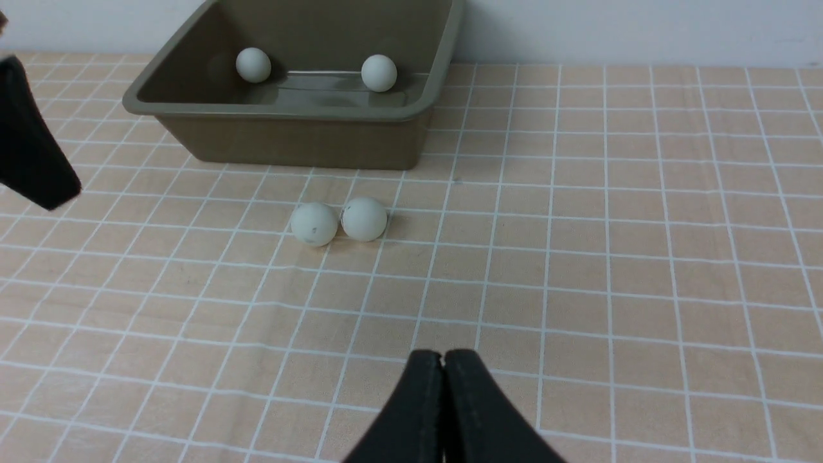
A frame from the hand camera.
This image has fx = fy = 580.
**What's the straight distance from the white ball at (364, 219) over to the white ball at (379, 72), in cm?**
22.8

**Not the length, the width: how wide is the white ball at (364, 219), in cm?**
3.9

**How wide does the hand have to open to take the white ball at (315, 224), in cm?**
4.1

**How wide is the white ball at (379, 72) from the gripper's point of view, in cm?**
4.0

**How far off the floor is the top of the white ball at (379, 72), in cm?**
3.7

